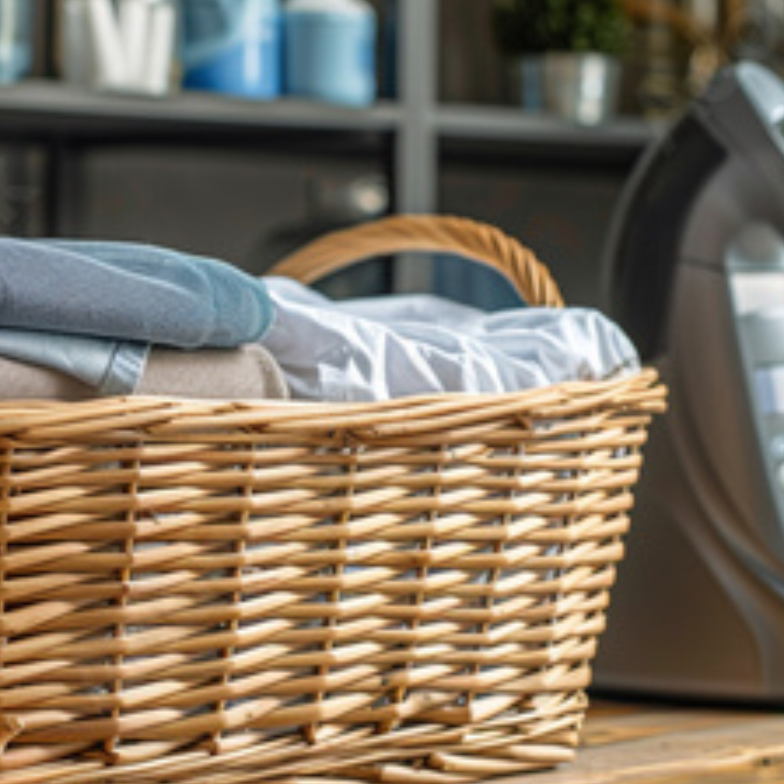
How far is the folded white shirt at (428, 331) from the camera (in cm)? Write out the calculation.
Opposite edges: (266, 331), (637, 369)
True size ≈ 17.1 cm
Size in the image = √((637 − 266)² + (369 − 331)²) = 373 px
Focal length ≈ 1960 px
Depth = focal length × true size ÷ size in the image = 1960 × 17.1 ÷ 373 = 89.9 cm
